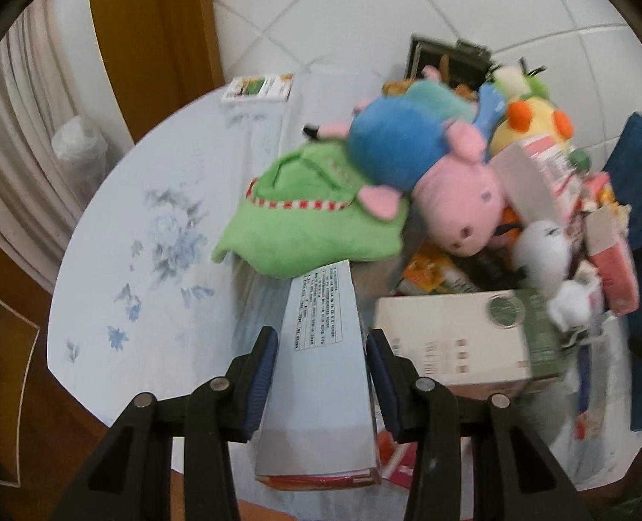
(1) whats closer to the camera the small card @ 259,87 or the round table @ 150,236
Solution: The round table
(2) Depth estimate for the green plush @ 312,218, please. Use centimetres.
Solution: 21.4 centimetres
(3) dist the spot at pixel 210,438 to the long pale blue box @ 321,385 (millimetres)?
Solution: 51 millimetres
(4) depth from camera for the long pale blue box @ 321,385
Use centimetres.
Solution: 9.4 centimetres
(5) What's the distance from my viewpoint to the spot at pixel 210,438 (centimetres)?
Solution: 5.2 centimetres
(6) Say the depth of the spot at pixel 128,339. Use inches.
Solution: 8.6 inches
